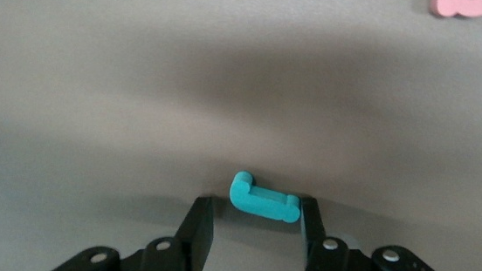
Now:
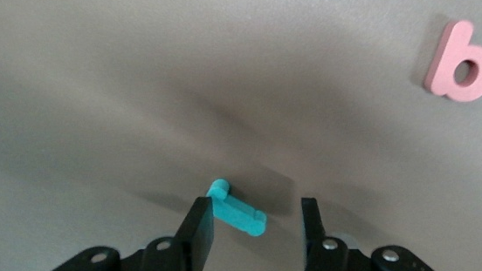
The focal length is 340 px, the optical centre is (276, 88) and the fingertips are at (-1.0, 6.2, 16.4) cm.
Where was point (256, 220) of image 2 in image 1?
[289, 206]
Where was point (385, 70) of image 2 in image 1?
[382, 6]
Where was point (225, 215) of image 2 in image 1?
[252, 206]
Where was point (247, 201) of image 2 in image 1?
[276, 189]
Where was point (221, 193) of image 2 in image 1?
[243, 185]
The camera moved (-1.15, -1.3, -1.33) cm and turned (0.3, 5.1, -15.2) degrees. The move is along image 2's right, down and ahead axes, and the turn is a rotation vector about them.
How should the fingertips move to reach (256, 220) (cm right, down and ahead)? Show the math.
Match in image 1: (289, 206)
Lens distortion: small
Without the rotation = (289, 206) rotated by (-0.3, -5.1, 15.2) degrees = (227, 204)
Shift in x = 227 - 256 = -29 px
Pixels from centre = 227 - 276 = -49 px
Depth = (focal length * move right - pixels from centre * move ahead) / shift = (340 * (-1.15) - (-49) * (-1.33)) / (-29) = (-391 - 65.17) / (-29) = -456.17 / (-29) = 15.7 cm
Right of the camera = (x - centre x) * depth / focal length = (256 - 276) * 15.7 / 340 = -0.9 cm
Down from the camera = (y - centre y) * depth / focal length = (220 - 88) * 15.7 / 340 = 6.1 cm
From the fingertips = (right, down, depth) - fingertips = (-0.9, 6.1, 15.7) - (-1.0, 6.2, 16.4) = (0.1, -0.1, -0.7) cm
Would the fingertips close on that exact spot? yes
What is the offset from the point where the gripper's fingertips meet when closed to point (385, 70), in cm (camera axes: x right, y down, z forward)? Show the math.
Match in image 1: (382, 6)
Lens distortion: small
Without the rotation = (382, 6) rotated by (-0.3, -5.1, 15.2) degrees = (367, 36)
Shift in y = 36 - 70 = -34 px
Pixels from centre = 36 - 88 = -52 px
Depth = (focal length * move down - pixels from centre * move ahead) / shift = (340 * (-1.3) - (-52) * (-1.33)) / (-34) = (-442 - 69.16) / (-34) = -511.16 / (-34) = 15.0 cm
Right of the camera = (x - centre x) * depth / focal length = (385 - 276) * 15.0 / 340 = 4.8 cm
Down from the camera = (y - centre y) * depth / focal length = (70 - 88) * 15.0 / 340 = -0.8 cm
From the fingertips = (right, down, depth) - fingertips = (4.8, -0.8, 15.0) - (-1.0, 6.2, 16.4) = (5.8, -7.0, -1.4) cm
Would the fingertips close on that exact spot? no
